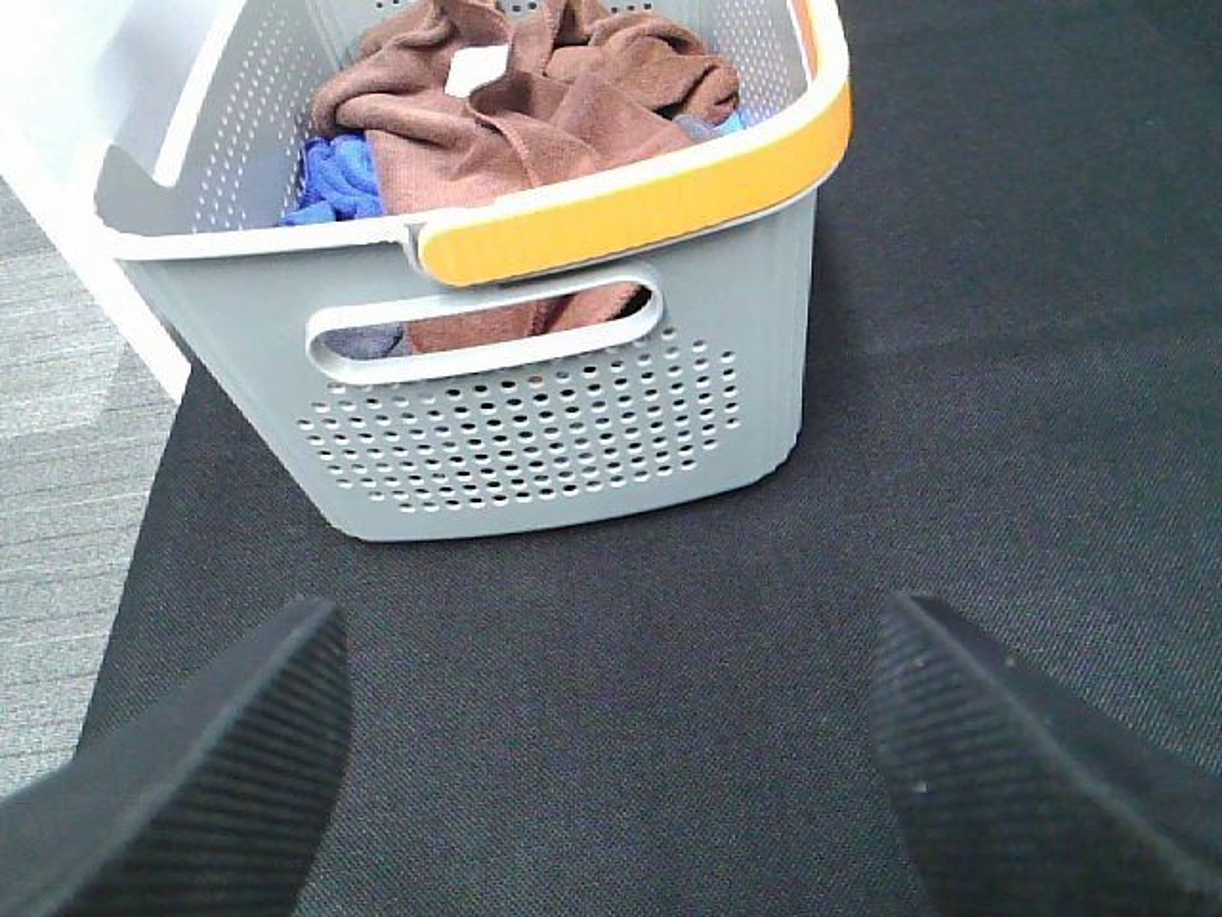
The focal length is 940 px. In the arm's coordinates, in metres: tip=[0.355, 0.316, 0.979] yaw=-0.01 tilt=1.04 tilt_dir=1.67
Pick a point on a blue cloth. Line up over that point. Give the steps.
Blue cloth: pixel (344, 174)
Going straight down, the gripper lands: below the picture
Offset right in the picture ≈ -0.167 m
Offset up in the picture ≈ 0.358 m
Picture right, in the arm's axes = (cos(yaw), sin(yaw)) = (cos(-0.01), sin(-0.01)) = (1.000, -0.010)
Picture up, in the arm's axes = (-sin(yaw), cos(yaw)) = (0.010, 1.000)
Move = offset right × picture right + offset up × picture up = -0.167 × (1.000, -0.010) + 0.358 × (0.010, 1.000) = (-0.163, 0.360) m
Target = tip + move = (0.355, 0.316) + (-0.163, 0.360) = (0.192, 0.676) m
Distance to move = √((-0.163)² + 0.360²) = 0.395 m
Already lined up (within 0.02 m)? 0.395 ≥ 0.02, so no
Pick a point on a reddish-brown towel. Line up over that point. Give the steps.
Reddish-brown towel: pixel (516, 106)
Going straight down, the gripper lands: below the picture
Offset right in the picture ≈ -0.074 m
Offset up in the picture ≈ 0.388 m
Picture right, in the arm's axes = (cos(yaw), sin(yaw)) = (cos(-0.01), sin(-0.01)) = (1.000, -0.010)
Picture up, in the arm's axes = (-sin(yaw), cos(yaw)) = (0.010, 1.000)
Move = offset right × picture right + offset up × picture up = -0.074 × (1.000, -0.010) + 0.388 × (0.010, 1.000) = (-0.070, 0.389) m
Target = tip + move = (0.355, 0.316) + (-0.070, 0.389) = (0.285, 0.705) m
Distance to move = √((-0.070)² + 0.389²) = 0.395 m
Already lined up (within 0.02 m)? 0.395 ≥ 0.02, so no
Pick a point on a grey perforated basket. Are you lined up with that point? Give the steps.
Grey perforated basket: pixel (552, 421)
Going straight down, the gripper lands: below the picture
Offset right in the picture ≈ -0.047 m
Offset up in the picture ≈ 0.175 m
Picture right, in the arm's axes = (cos(yaw), sin(yaw)) = (cos(-0.01), sin(-0.01)) = (1.000, -0.010)
Picture up, in the arm's axes = (-sin(yaw), cos(yaw)) = (0.010, 1.000)
Move = offset right × picture right + offset up × picture up = -0.047 × (1.000, -0.010) + 0.175 × (0.010, 1.000) = (-0.045, 0.175) m
Target = tip + move = (0.355, 0.316) + (-0.045, 0.175) = (0.310, 0.491) m
Distance to move = √((-0.045)² + 0.175²) = 0.181 m
Lined up (within 0.02 m)? 0.181 ≥ 0.02, so no
